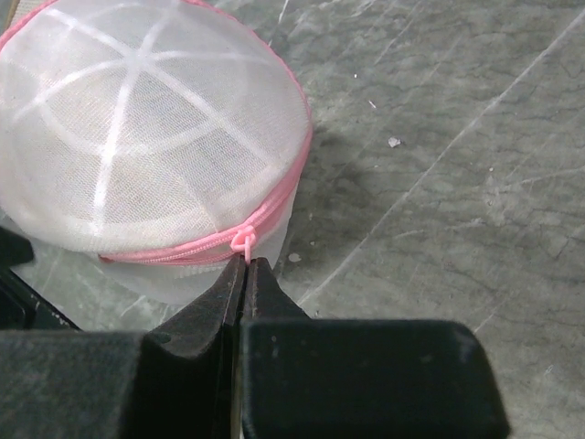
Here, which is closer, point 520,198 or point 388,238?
point 520,198

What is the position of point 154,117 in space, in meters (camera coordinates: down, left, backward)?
(-0.037, 0.051, -0.142)

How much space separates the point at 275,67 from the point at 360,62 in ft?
0.375

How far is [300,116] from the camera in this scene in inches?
6.51

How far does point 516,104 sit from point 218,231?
17.9 cm

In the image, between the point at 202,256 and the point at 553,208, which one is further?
the point at 553,208

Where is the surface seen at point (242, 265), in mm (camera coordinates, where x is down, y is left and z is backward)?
(15, 17, -131)

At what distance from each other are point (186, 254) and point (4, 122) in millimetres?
96

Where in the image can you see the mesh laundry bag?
[136, 128]

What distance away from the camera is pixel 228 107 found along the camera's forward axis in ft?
0.490

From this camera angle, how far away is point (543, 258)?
204 mm

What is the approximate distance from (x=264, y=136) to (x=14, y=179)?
10.2 centimetres

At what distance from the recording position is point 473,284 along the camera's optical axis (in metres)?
0.215

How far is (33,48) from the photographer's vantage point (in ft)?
0.501

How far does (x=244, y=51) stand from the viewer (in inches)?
6.34

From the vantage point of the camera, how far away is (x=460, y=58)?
237mm

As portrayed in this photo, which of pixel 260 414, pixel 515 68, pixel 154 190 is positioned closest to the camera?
pixel 260 414

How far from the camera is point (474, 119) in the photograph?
0.229m
